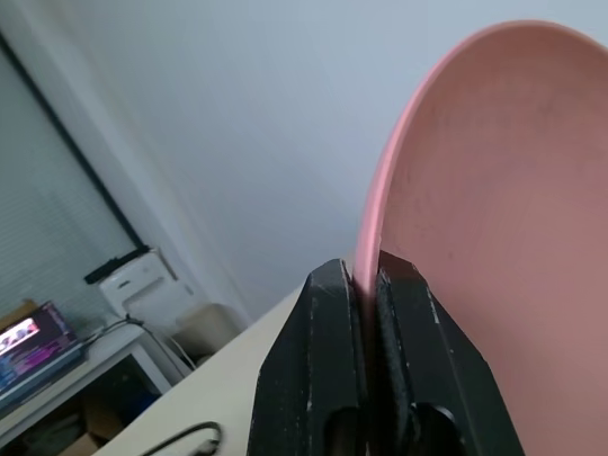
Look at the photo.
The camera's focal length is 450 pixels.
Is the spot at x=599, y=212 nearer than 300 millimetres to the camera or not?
yes
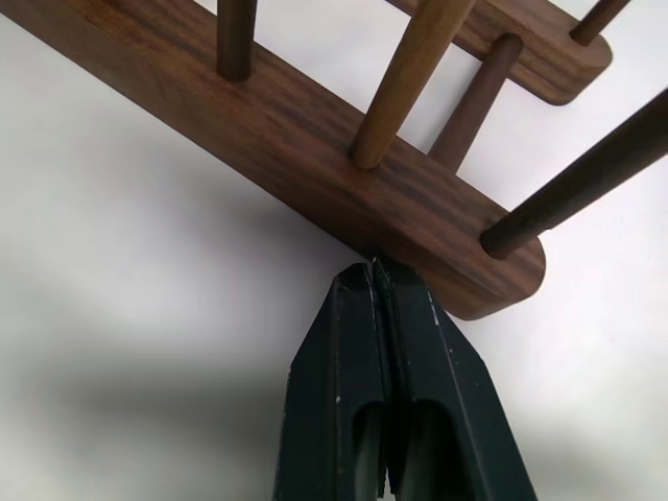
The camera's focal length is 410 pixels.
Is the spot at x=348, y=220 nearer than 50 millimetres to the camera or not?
no
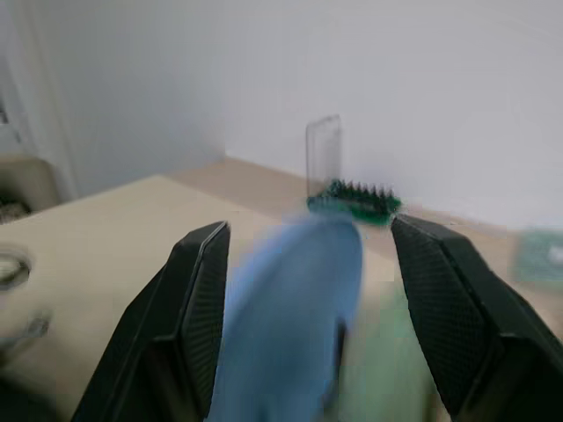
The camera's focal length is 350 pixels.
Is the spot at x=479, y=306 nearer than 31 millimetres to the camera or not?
no
